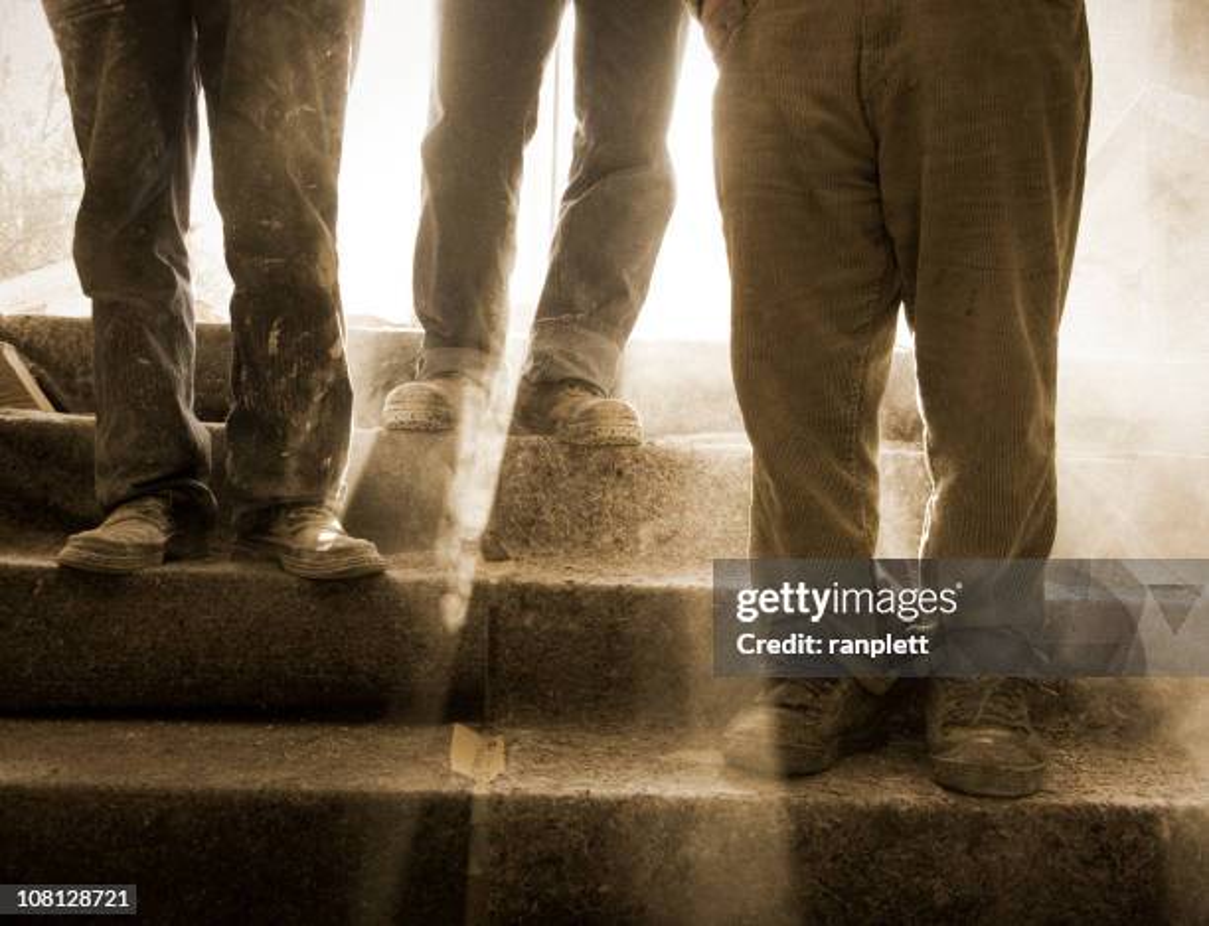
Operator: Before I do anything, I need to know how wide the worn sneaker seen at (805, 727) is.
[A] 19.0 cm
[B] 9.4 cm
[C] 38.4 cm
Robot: B
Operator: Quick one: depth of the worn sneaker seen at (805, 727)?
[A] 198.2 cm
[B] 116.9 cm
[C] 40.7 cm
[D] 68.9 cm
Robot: B
